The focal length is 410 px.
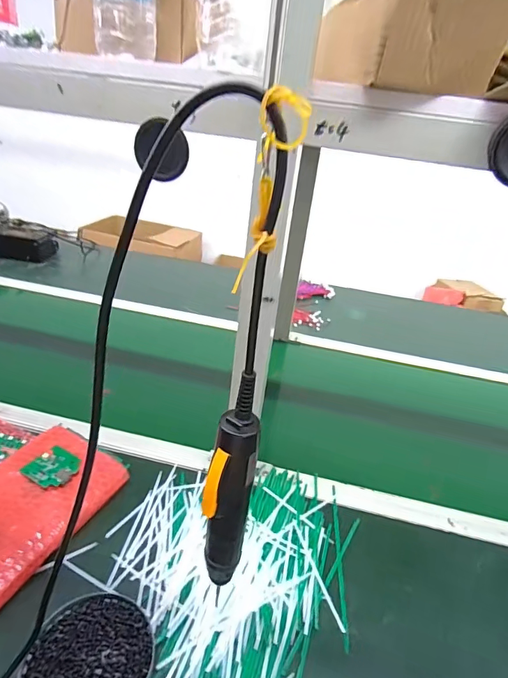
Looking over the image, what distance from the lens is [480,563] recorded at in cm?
51.8

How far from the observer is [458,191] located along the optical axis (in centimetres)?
249.1

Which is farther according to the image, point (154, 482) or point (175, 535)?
point (154, 482)

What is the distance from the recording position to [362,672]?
406mm

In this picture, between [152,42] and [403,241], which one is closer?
[152,42]

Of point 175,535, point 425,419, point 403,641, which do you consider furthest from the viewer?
point 425,419

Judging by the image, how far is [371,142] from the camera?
40.9 centimetres

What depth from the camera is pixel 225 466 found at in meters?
0.302

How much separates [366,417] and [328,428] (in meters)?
0.100

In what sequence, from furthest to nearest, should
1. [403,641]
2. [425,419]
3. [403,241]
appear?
[403,241], [425,419], [403,641]

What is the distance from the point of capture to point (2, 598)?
0.418 metres

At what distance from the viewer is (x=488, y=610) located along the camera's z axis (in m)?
0.465

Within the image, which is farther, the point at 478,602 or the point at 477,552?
the point at 477,552

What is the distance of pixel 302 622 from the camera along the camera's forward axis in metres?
0.437

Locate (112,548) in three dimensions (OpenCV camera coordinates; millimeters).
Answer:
(-169, 250, 491)

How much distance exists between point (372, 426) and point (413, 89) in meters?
0.827

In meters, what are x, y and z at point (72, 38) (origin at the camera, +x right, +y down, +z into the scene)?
(-0.215, -0.356, 0.489)

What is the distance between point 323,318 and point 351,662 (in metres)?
0.781

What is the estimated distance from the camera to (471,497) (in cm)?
95.3

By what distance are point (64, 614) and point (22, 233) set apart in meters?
1.101

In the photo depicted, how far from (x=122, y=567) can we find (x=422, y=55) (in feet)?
1.955

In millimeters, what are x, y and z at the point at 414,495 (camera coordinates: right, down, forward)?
(396, 386, 1017)

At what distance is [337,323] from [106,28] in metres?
0.803
